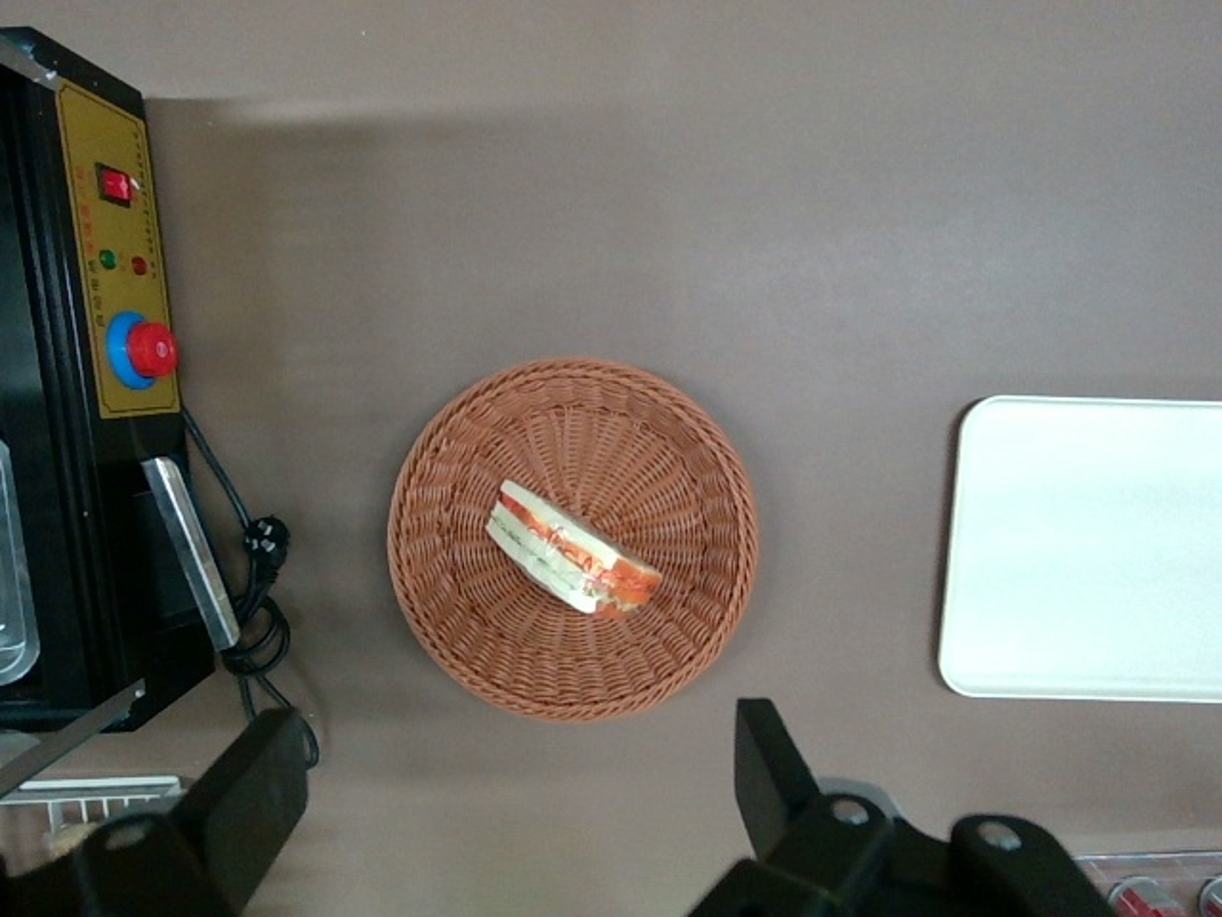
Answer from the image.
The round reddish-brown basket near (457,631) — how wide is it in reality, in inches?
Probably around 11.4 inches.
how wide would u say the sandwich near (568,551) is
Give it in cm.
That'd be about 5.5 centimetres.
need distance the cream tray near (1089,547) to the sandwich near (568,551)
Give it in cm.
Straight line: 45.5 centimetres.
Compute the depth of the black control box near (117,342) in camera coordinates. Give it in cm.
It's roughly 53.3 centimetres from the lens.
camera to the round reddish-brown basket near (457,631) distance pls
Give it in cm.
Approximately 61.5 centimetres.
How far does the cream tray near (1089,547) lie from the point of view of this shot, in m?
Around 0.637 metres.
